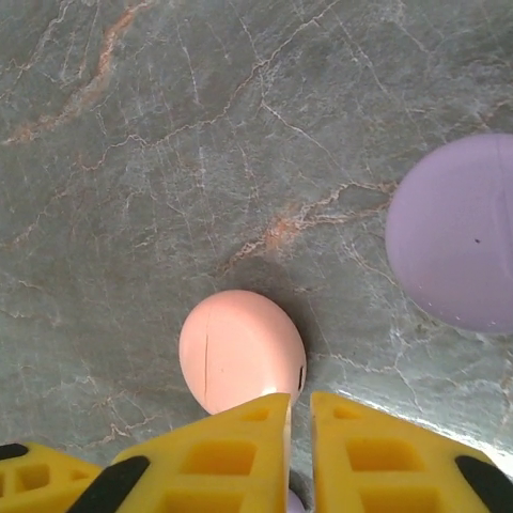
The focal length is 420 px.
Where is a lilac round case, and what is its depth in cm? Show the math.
Location: (495, 230)
Opposite edges: (495, 135), (495, 331)
Size in the image = 331 − 135 = 196 px
True size ≈ 4.6 cm
Distance from the camera = focal length × true size / size in the image = 420 × 4.6 / 196 = 9.9 cm
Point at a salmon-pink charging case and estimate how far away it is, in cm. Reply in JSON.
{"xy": [242, 350], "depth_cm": 13.8}
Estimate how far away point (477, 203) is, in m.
0.10
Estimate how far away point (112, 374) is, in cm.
21.1
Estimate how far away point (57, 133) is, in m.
0.20
